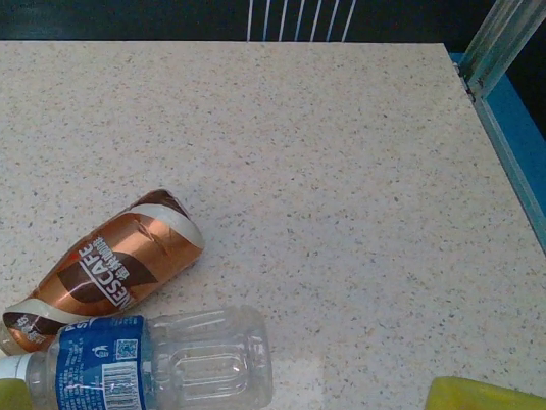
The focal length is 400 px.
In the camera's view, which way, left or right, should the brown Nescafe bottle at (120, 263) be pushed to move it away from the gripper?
Left
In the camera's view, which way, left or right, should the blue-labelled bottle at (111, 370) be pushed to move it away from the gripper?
Left
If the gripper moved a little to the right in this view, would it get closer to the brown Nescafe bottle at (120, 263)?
No
